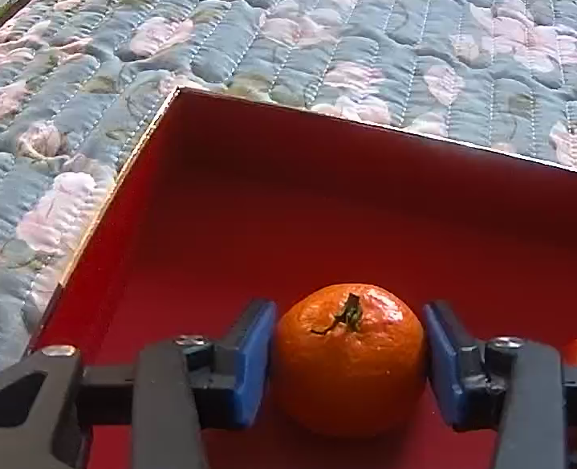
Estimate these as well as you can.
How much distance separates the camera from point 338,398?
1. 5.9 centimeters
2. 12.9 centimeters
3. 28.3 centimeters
2
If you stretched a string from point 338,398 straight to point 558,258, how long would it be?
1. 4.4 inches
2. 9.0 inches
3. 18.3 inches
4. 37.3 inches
1
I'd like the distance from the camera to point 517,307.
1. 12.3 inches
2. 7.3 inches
2
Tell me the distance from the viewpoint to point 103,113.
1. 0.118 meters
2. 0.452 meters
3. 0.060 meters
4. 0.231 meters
4
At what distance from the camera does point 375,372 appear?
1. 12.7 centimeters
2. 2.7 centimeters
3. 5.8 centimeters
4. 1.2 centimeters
1
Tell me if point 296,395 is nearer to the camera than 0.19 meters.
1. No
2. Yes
2
